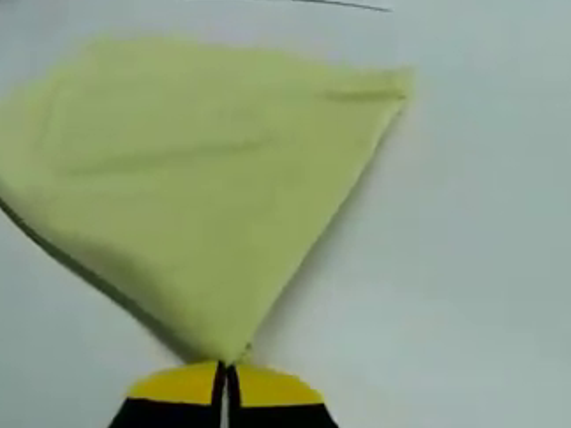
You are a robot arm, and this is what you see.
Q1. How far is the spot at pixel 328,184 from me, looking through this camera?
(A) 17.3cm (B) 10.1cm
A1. (A) 17.3cm

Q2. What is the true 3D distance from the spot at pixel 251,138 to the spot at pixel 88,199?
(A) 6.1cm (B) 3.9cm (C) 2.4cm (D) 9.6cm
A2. (D) 9.6cm

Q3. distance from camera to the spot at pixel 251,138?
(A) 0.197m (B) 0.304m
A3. (A) 0.197m

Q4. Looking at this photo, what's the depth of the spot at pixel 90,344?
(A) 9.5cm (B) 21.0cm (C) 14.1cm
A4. (C) 14.1cm

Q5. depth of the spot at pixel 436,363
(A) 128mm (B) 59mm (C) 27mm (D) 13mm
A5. (A) 128mm

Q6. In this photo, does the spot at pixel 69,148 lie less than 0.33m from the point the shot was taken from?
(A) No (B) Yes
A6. (B) Yes

